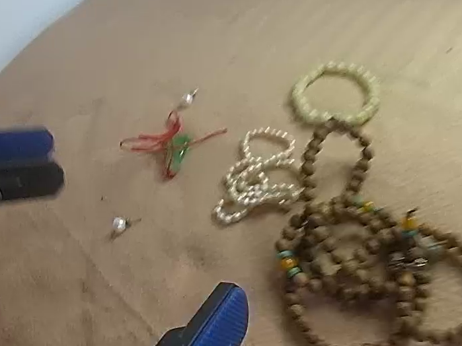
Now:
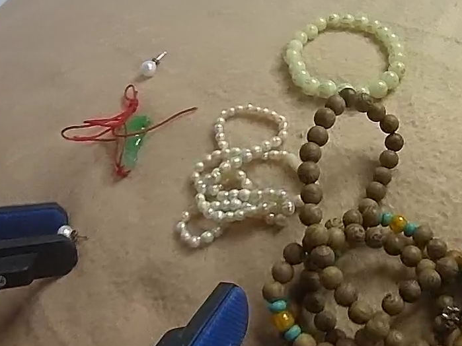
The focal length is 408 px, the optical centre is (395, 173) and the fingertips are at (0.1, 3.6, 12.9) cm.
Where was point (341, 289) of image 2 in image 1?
[326, 241]
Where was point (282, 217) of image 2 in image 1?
[289, 203]
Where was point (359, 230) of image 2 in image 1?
[340, 208]
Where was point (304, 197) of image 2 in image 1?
[304, 184]
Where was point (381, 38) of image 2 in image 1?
[363, 81]
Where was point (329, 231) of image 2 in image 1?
[320, 207]
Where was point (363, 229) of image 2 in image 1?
[343, 207]
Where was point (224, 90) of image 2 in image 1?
[247, 117]
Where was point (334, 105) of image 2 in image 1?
[325, 128]
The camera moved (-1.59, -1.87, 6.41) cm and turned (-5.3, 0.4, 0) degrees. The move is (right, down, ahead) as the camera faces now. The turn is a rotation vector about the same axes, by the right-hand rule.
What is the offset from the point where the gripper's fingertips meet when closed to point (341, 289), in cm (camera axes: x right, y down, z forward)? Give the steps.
Match in image 1: (326, 241)
Lens distortion: small
Corrected for the turn = (326, 241) rotated by (5.3, -0.4, 0) degrees = (324, 203)
Shift in y = 203 - 289 = -86 px
Pixels from centre = 203 - 173 = 30 px
Depth = (focal length × move down - pixels from centre × move ahead) / shift = (408 × (-1.87) - 30 × 6.41) / (-86) = (-762.96 - 192.3) / (-86) = -955.26 / (-86) = 11.1 cm
Right of the camera = (x - centre x) × depth / focal length = (341 - 395) × 11.1 / 408 = -1.5 cm
Down from the camera = (y - centre y) × depth / focal length = (289 - 173) × 11.1 / 408 = 3.2 cm
From the fingertips = (right, down, depth) - fingertips = (-1.5, 3.2, 11.1) - (0.1, 3.6, 12.9) = (-1.6, -0.4, -1.8) cm
Is that point where the fingertips would close? yes
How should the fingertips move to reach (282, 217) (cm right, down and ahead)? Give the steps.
Match in image 1: (289, 203)
Lens distortion: small
Corrected for the turn = (289, 203) rotated by (5.3, -0.4, 0) degrees = (286, 165)
Shift in y = 165 - 217 = -52 px
Pixels from centre = 165 - 173 = -8 px
Depth = (focal length × move down - pixels from centre × move ahead) / shift = (408 × (-1.87) - (-8) × 6.41) / (-52) = (-762.96 - (-51.28)) / (-52) = -711.68 / (-52) = 13.7 cm
Right of the camera = (x - centre x) × depth / focal length = (282 - 395) × 13.7 / 408 = -3.8 cm
Down from the camera = (y - centre y) × depth / focal length = (217 - 173) × 13.7 / 408 = 1.5 cm
From the fingertips = (right, down, depth) - fingertips = (-3.8, 1.5, 13.7) - (0.1, 3.6, 12.9) = (-3.9, -2.1, 0.8) cm
Is that point where the fingertips would close? no
